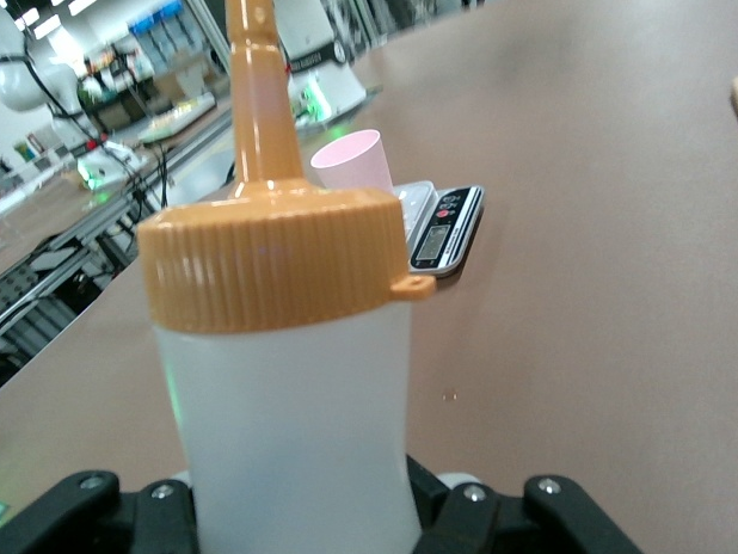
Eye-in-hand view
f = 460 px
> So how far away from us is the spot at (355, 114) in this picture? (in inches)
40.3 in.
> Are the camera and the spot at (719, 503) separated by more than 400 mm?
Nope.
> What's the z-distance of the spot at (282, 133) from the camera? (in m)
0.087 m.
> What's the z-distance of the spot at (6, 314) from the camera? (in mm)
1208 mm.
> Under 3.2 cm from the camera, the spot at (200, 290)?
Nope.
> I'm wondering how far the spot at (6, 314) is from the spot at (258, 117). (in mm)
1470 mm.
